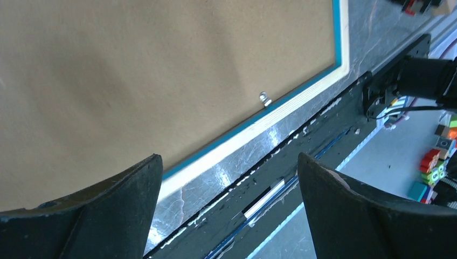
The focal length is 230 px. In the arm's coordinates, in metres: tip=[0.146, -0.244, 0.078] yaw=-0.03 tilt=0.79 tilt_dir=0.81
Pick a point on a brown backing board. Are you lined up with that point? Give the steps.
Brown backing board: at (135, 75)
Spot straight below the gripper: (186, 130)
Gap right in the picture ~ -0.036 m
Gap up in the picture ~ 0.049 m
Picture right, in the arm's axes = (cos(yaw), sin(yaw)) = (cos(-0.03), sin(-0.03)) = (1.000, -0.030)
Picture up, in the arm's axes = (-sin(yaw), cos(yaw)) = (0.030, 1.000)
Move = gap right * picture right + gap up * picture up = -0.036 * (1.000, -0.030) + 0.049 * (0.030, 1.000) = (-0.035, 0.050) m
Target = tip + move = (0.146, -0.244) + (-0.035, 0.050) = (0.111, -0.194) m
Length of the move = sqrt((-0.035)**2 + 0.050**2) = 0.061 m
Lined up (within 0.02 m)? 0.061 >= 0.02, so no
